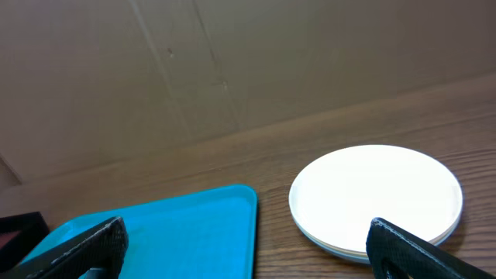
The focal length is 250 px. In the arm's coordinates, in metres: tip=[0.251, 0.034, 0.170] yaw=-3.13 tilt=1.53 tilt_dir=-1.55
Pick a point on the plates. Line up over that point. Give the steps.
Plates: pixel (375, 193)
Spot straight below the gripper: below the picture
Error right in the picture: about 0.115 m
Error up in the picture: about 0.187 m
Picture right, in the arm's axes = (cos(yaw), sin(yaw)) = (cos(-3.13), sin(-3.13)) = (-1.000, -0.012)
Picture up, in the arm's axes = (-sin(yaw), cos(yaw)) = (0.012, -1.000)
Move = error right * picture right + error up * picture up = 0.115 * (-1.000, -0.012) + 0.187 * (0.012, -1.000) = (-0.113, -0.188) m
Target = tip + move = (0.251, 0.034) + (-0.113, -0.188) = (0.138, -0.154) m
Length of the move = sqrt((-0.113)^2 + (-0.188)^2) = 0.219 m
Lined up to begin with (within 0.02 m)? 0.219 >= 0.02, so no
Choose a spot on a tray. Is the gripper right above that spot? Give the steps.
Tray: pixel (194, 225)
Spot straight below the gripper: below the picture
Error right in the picture: about -0.145 m
Error up in the picture: about 0.214 m
Picture right, in the arm's axes = (cos(yaw), sin(yaw)) = (cos(-3.13), sin(-3.13)) = (-1.000, -0.012)
Picture up, in the arm's axes = (-sin(yaw), cos(yaw)) = (0.012, -1.000)
Move = error right * picture right + error up * picture up = -0.145 * (-1.000, -0.012) + 0.214 * (0.012, -1.000) = (0.148, -0.212) m
Target = tip + move = (0.251, 0.034) + (0.148, -0.212) = (0.399, -0.178) m
Length of the move = sqrt(0.148^2 + (-0.212)^2) = 0.259 m
Lined up (within 0.02 m)? 0.259 >= 0.02, so no
